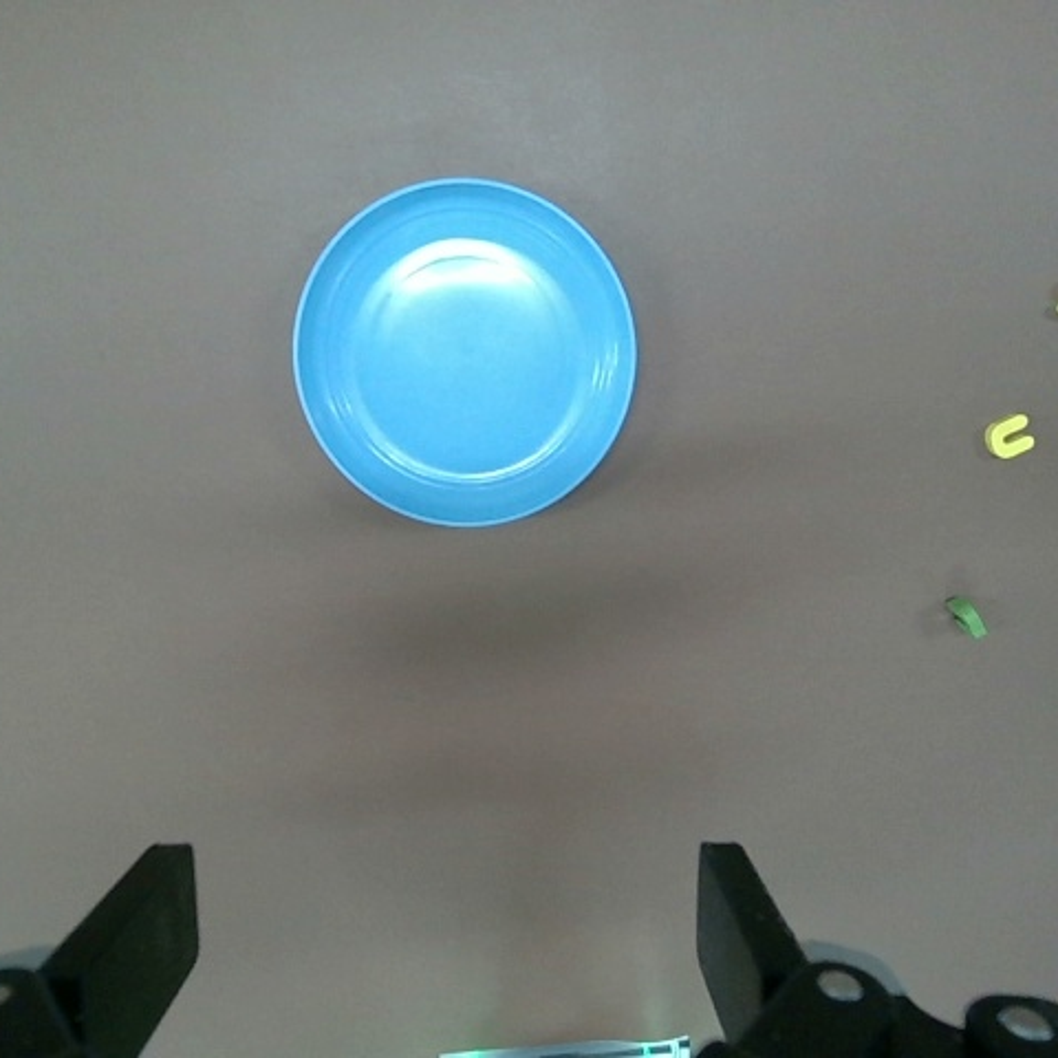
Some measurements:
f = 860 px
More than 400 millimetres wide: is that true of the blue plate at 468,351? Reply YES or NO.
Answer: NO
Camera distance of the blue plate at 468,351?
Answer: The depth is 50.9 centimetres.
